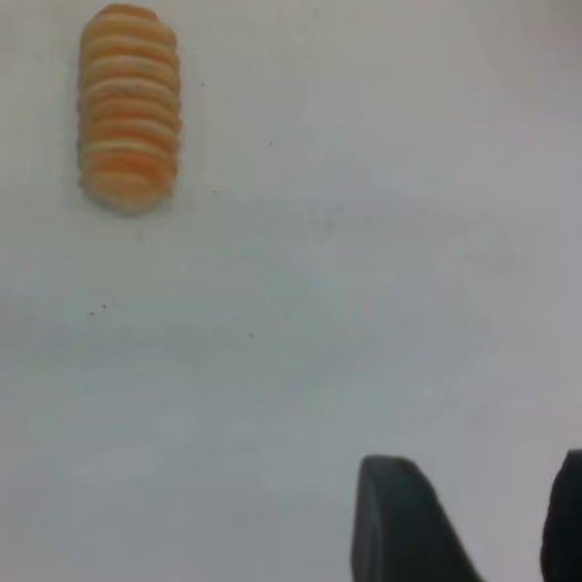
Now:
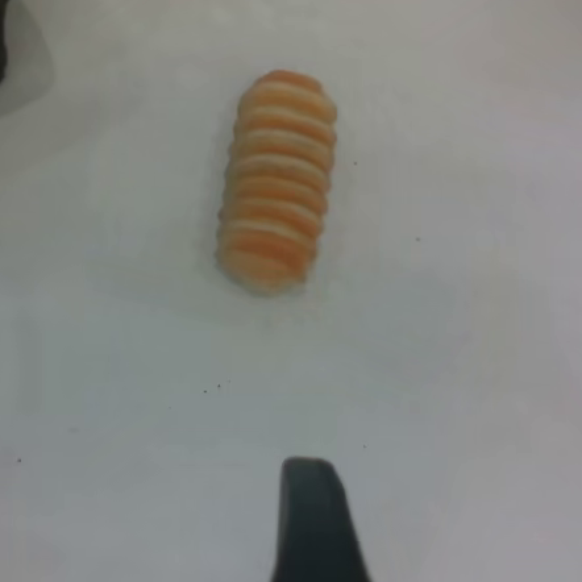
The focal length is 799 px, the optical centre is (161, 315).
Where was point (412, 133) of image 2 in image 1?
[249, 50]
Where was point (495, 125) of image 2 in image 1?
[323, 32]
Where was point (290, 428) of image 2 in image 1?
[179, 332]
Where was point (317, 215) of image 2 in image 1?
[172, 129]
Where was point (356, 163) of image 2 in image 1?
[202, 85]
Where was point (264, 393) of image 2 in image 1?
[149, 304]
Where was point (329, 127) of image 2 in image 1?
[170, 49]
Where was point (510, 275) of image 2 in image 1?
[358, 161]
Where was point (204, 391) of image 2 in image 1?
[91, 313]
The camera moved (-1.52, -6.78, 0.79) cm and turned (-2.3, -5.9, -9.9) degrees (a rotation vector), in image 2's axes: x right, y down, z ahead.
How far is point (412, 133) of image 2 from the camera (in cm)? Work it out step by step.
Same point in image 1: (249, 50)
Lens distortion: small
Without the rotation = (249, 50) rotated by (2.3, 5.9, 9.9) degrees = (384, 35)
Parallax in y = 35 - 133 = -98 px
Pixels from centre = 35 - 315 = -280 px
Depth = (focal length * move down - pixels from centre * move ahead) / parallax = (799 * (-6.78) - (-280) * 0.79) / (-98) = (-5417.22 - (-221.2)) / (-98) = -5196.02 / (-98) = 53.0 cm
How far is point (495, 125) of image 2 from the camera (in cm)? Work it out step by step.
Same point in image 1: (323, 32)
Lens distortion: small
Without the rotation = (323, 32) rotated by (2.3, 5.9, 9.9) degrees = (465, 27)
Parallax in y = 27 - 125 = -98 px
Pixels from centre = 27 - 315 = -288 px
Depth = (focal length * move down - pixels from centre * move ahead) / parallax = (799 * (-6.78) - (-288) * 0.79) / (-98) = (-5417.22 - (-227.52)) / (-98) = -5189.7 / (-98) = 53.0 cm
